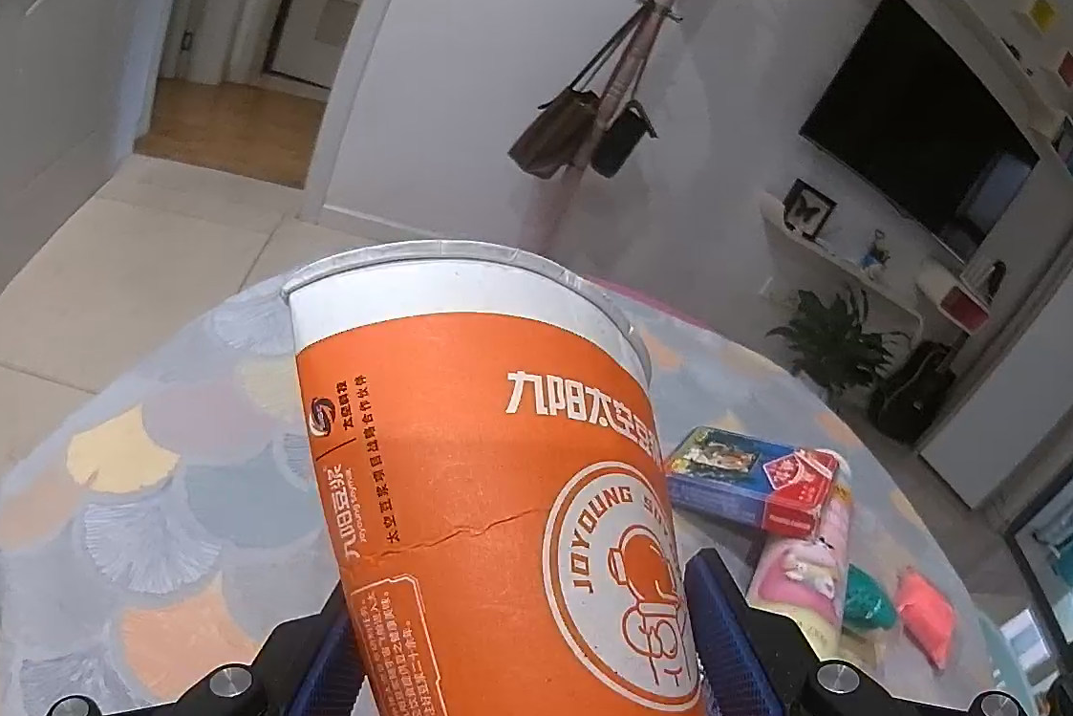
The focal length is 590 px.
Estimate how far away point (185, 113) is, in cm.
200.5
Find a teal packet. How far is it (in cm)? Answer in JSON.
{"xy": [869, 598], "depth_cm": 28.0}
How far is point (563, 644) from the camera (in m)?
0.09
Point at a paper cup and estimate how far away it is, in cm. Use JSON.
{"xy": [510, 551], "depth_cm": 8.9}
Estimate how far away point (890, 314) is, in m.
2.17
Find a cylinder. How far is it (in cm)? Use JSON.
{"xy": [811, 570], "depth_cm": 24.7}
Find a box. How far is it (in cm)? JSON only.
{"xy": [749, 474], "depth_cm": 28.8}
